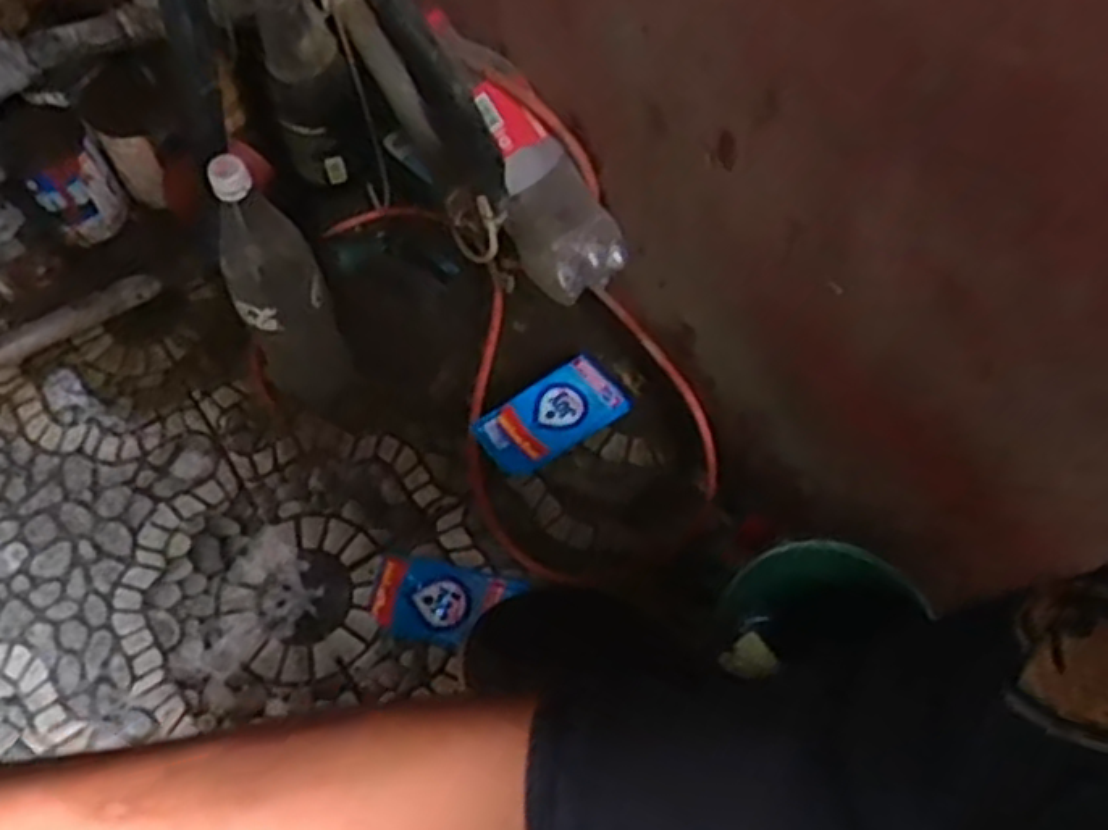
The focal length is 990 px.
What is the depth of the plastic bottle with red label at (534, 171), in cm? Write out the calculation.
Edges: (433, 9), (572, 304)
True size ~ 31.0 cm
Size in the image = sqrt((572 - 433)**2 + (304 - 9)**2) = 326 px
Distance from the camera = focal length * true size / size in the image = 990 * 31.0 / 326 = 94.1 cm
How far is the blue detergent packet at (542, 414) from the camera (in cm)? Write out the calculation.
Edges: (489, 457), (611, 377)
True size ~ 15.4 cm
Size in the image = sqrt((611 - 489)**2 + (457 - 377)**2) = 146 px
Distance from the camera = focal length * true size / size in the image = 990 * 15.4 / 146 = 104.4 cm
